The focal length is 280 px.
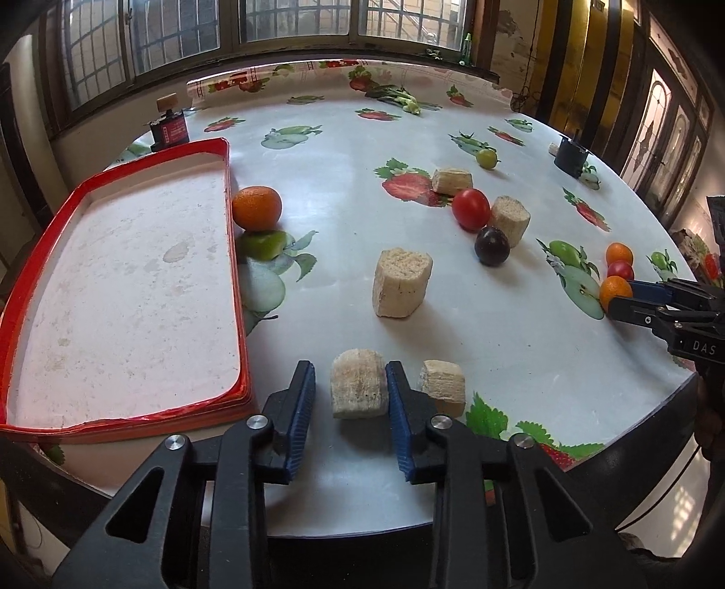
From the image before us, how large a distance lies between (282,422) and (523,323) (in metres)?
0.152

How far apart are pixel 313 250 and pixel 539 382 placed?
0.164 metres

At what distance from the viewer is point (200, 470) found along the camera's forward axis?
0.207 feet

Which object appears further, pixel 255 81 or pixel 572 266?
pixel 255 81

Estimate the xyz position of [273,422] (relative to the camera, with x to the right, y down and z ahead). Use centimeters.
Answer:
(-2.4, 4.0, 8.0)

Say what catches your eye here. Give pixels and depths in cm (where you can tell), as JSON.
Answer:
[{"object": "taller block", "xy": [401, 288], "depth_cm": 13.2}, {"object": "tan block", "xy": [358, 388], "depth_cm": 10.5}, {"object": "red tray", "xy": [229, 227]}, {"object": "small green fruit", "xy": [486, 157], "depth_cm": 28.1}]

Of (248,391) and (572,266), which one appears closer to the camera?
(248,391)

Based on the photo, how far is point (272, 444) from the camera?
75mm

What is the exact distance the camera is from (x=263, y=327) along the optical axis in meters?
0.145

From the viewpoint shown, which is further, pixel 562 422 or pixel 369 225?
pixel 369 225

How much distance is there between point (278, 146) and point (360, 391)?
308 mm

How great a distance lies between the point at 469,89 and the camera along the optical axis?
1.849ft

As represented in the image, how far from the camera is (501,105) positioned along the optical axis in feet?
1.947

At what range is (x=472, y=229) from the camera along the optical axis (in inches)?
7.83

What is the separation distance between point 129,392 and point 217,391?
2.21 inches

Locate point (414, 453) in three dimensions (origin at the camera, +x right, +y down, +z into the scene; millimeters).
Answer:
(19, 45, 70)

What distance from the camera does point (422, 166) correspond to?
10.82 inches

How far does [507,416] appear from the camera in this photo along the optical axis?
114mm
